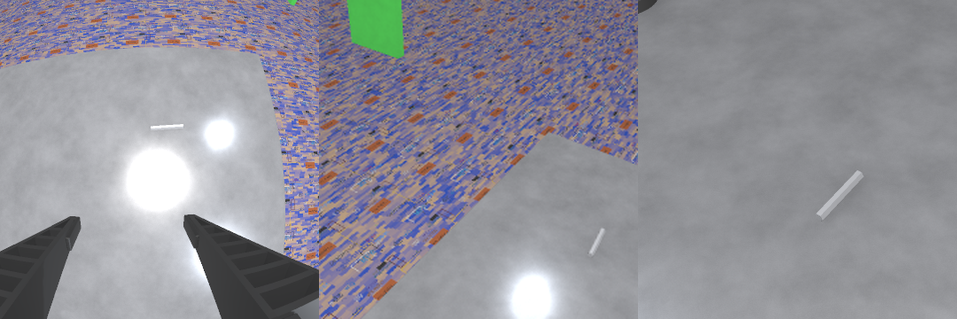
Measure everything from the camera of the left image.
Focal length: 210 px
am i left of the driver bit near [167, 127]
Yes.

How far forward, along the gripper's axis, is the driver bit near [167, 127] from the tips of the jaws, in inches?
Approximately 11.6 inches.

